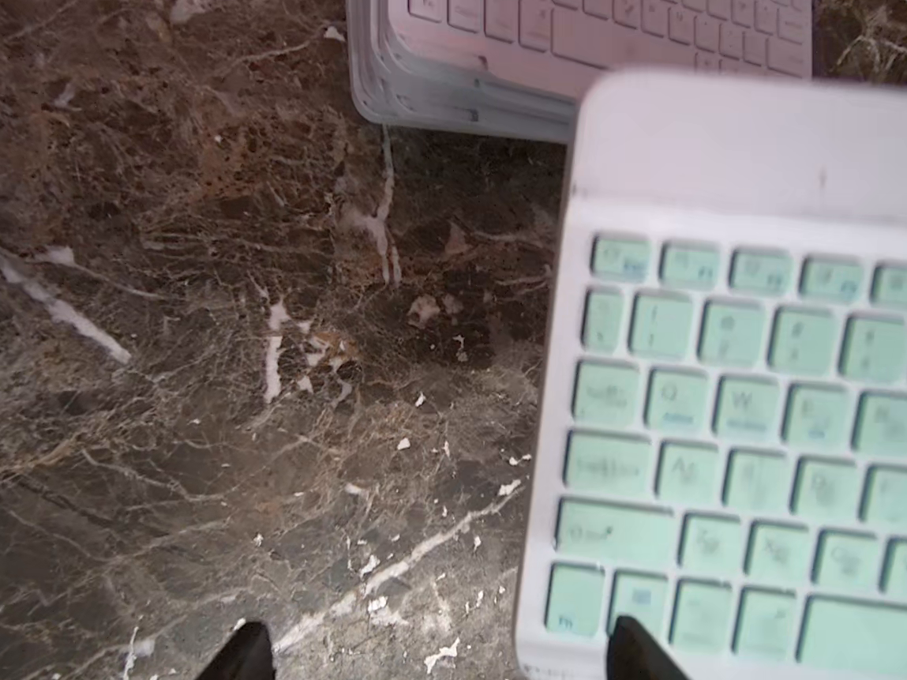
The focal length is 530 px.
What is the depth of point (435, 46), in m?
0.205
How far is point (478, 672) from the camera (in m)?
0.257
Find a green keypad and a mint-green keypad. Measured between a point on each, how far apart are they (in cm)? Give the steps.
Green keypad: pixel (877, 341), depth: about 12.9 cm
Mint-green keypad: pixel (803, 341), depth: about 13.0 cm
Gap across the image: about 1.7 cm
Depth gap = 13.0 - 12.9 = 0.1 cm
Distance = sqrt(gap across the image^2 + depth gap^2) = sqrt(1.7^2 + 0.1^2) = 1.7 cm
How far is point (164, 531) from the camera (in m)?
0.205
